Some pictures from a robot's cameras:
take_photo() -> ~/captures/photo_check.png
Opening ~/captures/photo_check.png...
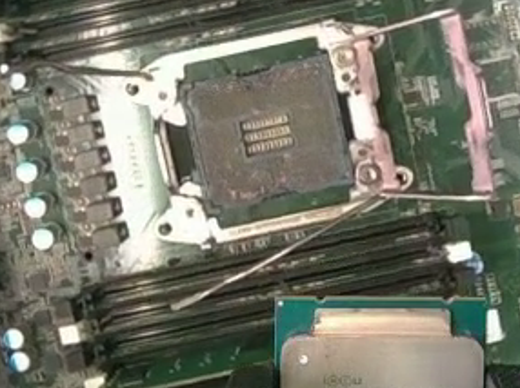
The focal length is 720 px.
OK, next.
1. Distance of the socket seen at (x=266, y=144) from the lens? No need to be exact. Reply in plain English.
The camera is separated from the socket seen at (x=266, y=144) by 0.28 m.
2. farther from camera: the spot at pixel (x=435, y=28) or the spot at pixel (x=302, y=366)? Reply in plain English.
Between the spot at pixel (x=435, y=28) and the spot at pixel (x=302, y=366), the greater distance from the camera belongs to the spot at pixel (x=435, y=28).
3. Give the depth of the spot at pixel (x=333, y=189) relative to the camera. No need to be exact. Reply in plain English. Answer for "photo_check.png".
In camera coordinates, the spot at pixel (x=333, y=189) has a depth of 0.28 m.
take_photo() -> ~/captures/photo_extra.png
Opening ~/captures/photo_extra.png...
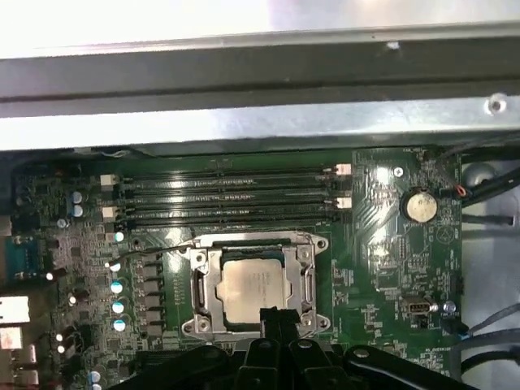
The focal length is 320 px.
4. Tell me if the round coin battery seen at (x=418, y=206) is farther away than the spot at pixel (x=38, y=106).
yes
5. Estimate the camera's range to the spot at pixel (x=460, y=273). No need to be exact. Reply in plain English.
The camera's distance to the spot at pixel (x=460, y=273) comes out to 0.22 m.
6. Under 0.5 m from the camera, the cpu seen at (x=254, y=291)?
yes
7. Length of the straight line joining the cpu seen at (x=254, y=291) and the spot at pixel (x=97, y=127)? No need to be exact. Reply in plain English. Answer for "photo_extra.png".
The straight-line distance between the cpu seen at (x=254, y=291) and the spot at pixel (x=97, y=127) is 0.17 m.
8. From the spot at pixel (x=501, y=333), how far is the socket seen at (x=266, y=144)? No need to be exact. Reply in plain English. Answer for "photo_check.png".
The vector from the spot at pixel (x=501, y=333) to the socket seen at (x=266, y=144) has a length of 0.12 m.
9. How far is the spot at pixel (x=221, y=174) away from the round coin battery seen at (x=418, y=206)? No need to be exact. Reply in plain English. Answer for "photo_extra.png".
The vector from the spot at pixel (x=221, y=174) to the round coin battery seen at (x=418, y=206) has a length of 0.13 m.
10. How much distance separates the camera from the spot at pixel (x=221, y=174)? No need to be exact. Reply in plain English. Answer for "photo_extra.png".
The estimated depth of the spot at pixel (x=221, y=174) from the camera is 0.22 m.
